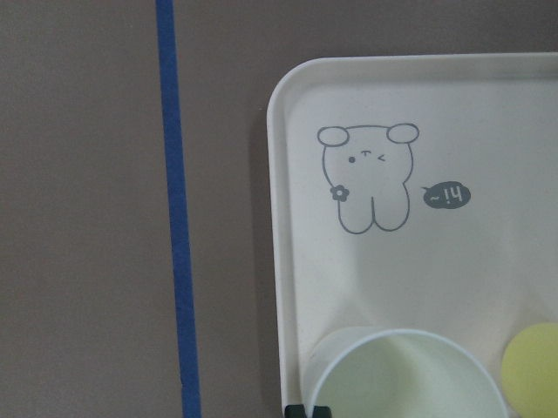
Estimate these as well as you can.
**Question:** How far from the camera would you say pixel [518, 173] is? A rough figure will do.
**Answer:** 24 cm

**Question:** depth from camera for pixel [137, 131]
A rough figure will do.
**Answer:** 23 cm

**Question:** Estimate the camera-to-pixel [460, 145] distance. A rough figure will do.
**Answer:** 24 cm

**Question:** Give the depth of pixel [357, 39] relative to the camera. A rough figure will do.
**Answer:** 24 cm

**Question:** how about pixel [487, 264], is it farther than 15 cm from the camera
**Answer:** yes

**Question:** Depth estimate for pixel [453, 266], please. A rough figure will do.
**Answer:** 23 cm

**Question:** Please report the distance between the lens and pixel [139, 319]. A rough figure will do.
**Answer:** 22 cm

